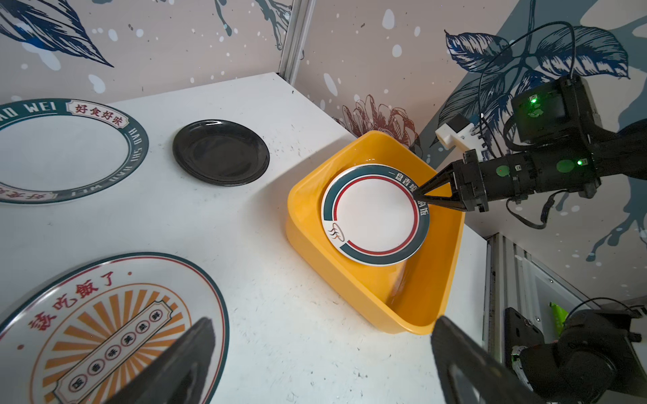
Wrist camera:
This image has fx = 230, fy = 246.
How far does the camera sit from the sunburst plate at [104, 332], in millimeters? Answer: Roughly 216 mm.
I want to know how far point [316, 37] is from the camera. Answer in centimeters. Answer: That's 61.4 cm.
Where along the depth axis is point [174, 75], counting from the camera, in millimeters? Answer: Point [174, 75] sits about 459 mm away.
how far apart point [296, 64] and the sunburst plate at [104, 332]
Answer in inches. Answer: roughly 27.1 in
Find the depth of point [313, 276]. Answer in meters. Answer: The depth is 0.329 m.
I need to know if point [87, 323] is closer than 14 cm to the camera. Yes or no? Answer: No.
